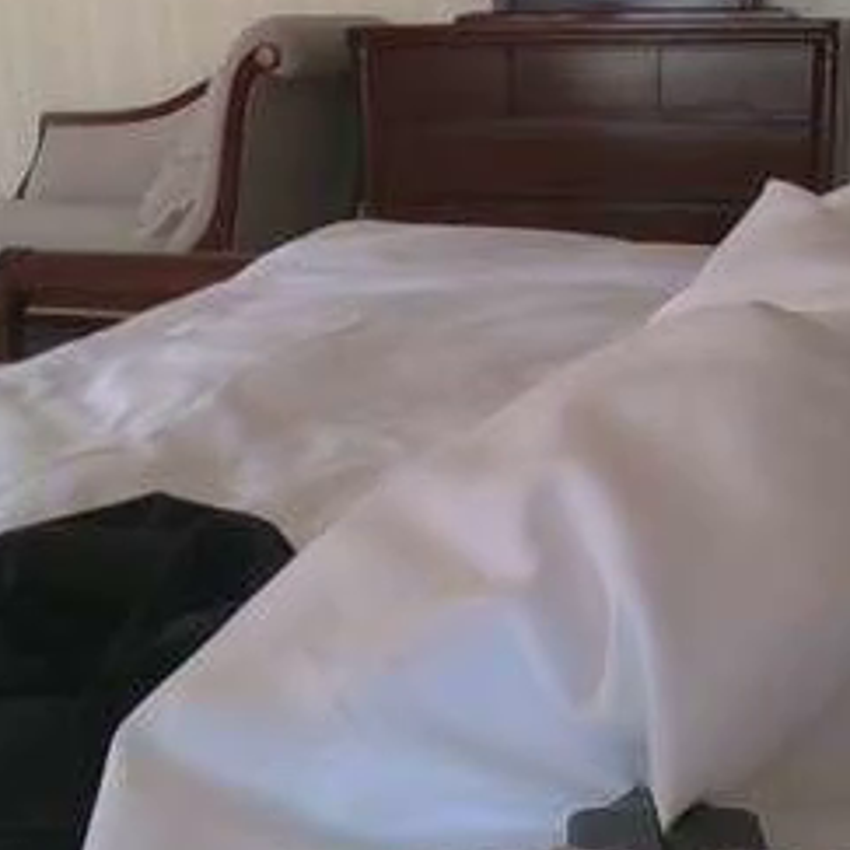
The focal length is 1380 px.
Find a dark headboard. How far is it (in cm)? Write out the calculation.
Location: (631, 124)
Endpoints: (365, 125), (837, 125)
Span in pixels = 837 - 365 = 472 px
True span ~ 111.3 cm
Distance = focal length * true span / span in pixels = 1380 * 111.3 / 472 = 325.4 cm
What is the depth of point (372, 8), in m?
3.657
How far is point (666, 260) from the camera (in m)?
1.551
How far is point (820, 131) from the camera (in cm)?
303.0
